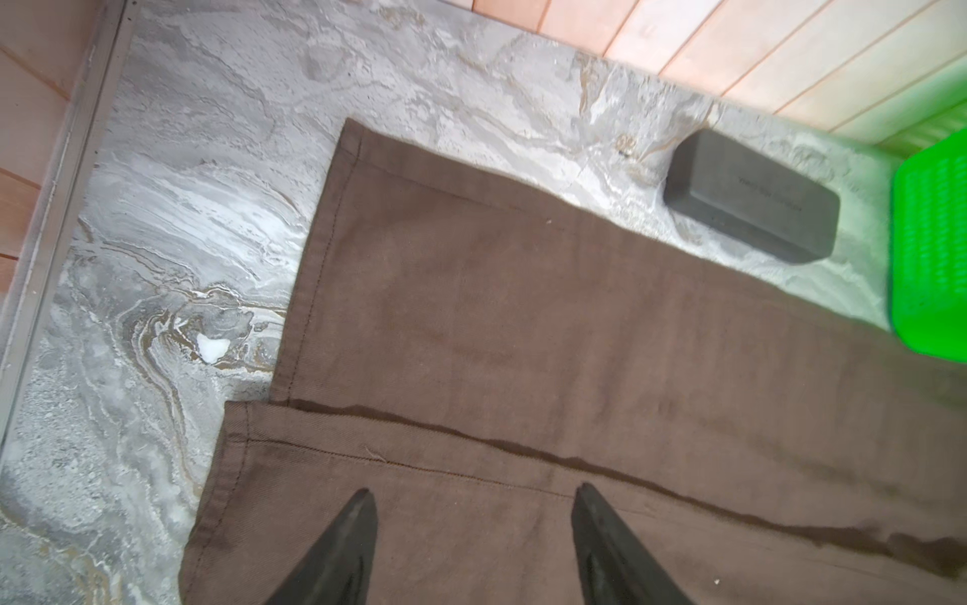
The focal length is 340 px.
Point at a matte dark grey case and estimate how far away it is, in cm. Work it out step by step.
Location: (727, 185)
Edges: (672, 160), (835, 235)
Size in the image = √((835 - 672)² + (235 - 160)²) = 179 px
True size ≈ 16.2 cm
Depth = focal length × true size / size in the image = 340 × 16.2 / 179 = 30.8 cm
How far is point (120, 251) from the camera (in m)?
0.235
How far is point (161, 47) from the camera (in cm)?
25.1
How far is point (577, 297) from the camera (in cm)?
29.3
